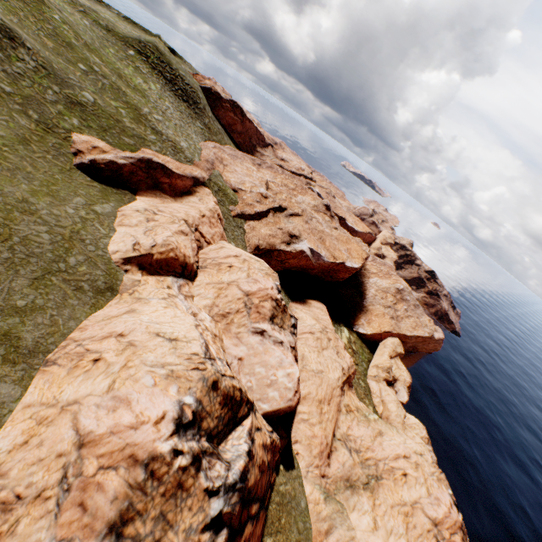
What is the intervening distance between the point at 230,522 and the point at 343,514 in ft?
46.8

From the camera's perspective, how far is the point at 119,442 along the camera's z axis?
10258mm

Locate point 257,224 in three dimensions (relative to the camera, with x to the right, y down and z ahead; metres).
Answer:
(-2.16, -7.60, 44.62)

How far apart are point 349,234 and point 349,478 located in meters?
58.9

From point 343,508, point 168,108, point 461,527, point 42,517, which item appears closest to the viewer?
point 42,517

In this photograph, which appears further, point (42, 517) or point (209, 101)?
point (209, 101)

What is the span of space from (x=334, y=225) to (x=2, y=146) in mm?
58462

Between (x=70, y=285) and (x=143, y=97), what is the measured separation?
3743 centimetres

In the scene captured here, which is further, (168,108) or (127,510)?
(168,108)

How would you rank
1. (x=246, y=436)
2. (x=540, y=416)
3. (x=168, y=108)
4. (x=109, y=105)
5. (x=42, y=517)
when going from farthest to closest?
(x=540, y=416)
(x=168, y=108)
(x=109, y=105)
(x=246, y=436)
(x=42, y=517)

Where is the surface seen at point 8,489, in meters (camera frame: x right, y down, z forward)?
(-9.70, 8.10, 10.03)

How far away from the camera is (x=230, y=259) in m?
27.7

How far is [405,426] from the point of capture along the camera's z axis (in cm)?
3909

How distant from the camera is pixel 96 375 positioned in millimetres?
12469

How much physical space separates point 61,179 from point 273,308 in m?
20.4

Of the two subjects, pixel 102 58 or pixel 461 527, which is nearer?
pixel 461 527

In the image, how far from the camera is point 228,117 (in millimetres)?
68000

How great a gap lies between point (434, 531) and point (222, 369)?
81.3 ft

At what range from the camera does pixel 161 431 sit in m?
10.9

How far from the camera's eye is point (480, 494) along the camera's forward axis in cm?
4141

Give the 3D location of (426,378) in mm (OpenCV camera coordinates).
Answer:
(32740, 22748, 57094)

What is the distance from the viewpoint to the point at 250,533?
41.9 ft

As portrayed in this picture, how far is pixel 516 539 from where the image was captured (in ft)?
128
